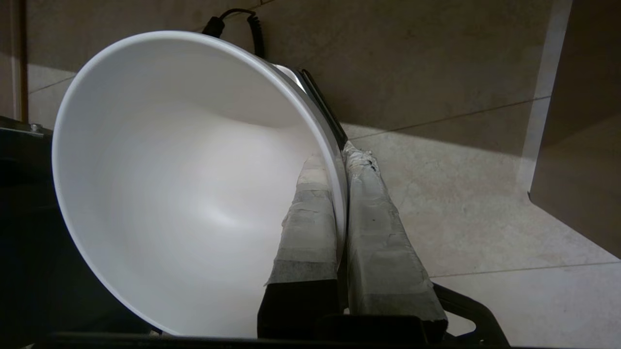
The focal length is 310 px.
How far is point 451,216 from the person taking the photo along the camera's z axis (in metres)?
0.670

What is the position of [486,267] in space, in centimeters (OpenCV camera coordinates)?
(37.8, 19.5, 66.9)

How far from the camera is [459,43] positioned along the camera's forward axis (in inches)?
23.81

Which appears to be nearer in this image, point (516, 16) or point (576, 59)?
point (576, 59)

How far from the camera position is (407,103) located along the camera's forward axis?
2.140ft

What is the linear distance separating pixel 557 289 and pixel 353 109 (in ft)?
1.849

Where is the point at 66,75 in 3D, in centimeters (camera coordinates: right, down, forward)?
(-71.0, -29.5, 89.7)

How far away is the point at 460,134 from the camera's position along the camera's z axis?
0.635 metres

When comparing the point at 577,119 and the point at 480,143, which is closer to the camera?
the point at 577,119

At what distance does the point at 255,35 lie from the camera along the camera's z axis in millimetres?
680

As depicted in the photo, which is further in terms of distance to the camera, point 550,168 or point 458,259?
point 458,259

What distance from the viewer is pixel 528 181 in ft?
2.019

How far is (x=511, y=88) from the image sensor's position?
1.948ft

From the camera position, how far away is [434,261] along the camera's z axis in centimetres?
70.0

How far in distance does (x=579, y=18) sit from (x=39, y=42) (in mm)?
1293

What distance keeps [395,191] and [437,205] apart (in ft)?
0.307

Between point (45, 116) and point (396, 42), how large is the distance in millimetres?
1033
